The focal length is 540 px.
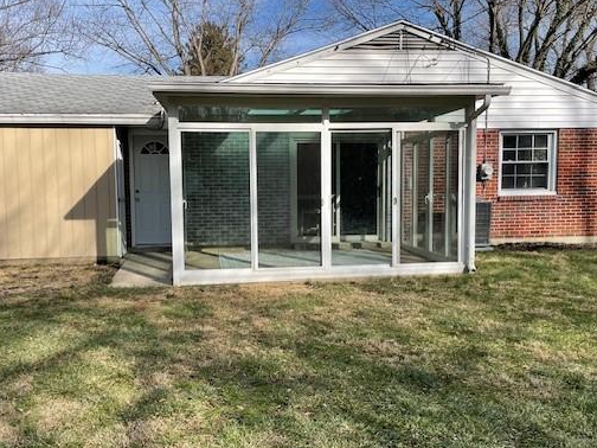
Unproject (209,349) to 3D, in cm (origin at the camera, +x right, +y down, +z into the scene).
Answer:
(-76, 106, 455)

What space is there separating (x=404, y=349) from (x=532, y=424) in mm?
1442

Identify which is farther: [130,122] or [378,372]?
[130,122]

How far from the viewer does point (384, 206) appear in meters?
7.78

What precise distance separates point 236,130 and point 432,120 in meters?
2.77

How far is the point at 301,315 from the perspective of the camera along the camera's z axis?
5609 mm

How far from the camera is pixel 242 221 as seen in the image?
24.1ft

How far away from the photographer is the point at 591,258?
29.6 feet

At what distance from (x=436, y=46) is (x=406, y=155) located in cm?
425

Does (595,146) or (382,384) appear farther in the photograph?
(595,146)

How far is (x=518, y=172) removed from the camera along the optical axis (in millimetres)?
10909

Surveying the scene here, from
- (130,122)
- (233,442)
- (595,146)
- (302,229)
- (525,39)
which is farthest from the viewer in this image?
(525,39)

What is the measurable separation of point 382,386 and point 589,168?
29.9ft

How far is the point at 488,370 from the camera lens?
408 cm

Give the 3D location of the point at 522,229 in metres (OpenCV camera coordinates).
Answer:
(4.44, 0.11, 10.91)

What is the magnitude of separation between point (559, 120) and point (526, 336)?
7.17 m

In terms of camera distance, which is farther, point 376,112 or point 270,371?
point 376,112

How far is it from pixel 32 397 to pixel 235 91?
4366 millimetres

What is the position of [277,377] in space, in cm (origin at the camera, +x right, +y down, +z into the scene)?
(-15, 111, 391)

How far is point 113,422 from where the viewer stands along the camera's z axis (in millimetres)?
3189

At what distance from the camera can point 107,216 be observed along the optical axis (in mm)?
8930

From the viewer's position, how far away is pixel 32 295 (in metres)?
6.60

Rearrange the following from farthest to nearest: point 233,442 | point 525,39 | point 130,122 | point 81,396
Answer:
point 525,39 > point 130,122 > point 81,396 > point 233,442
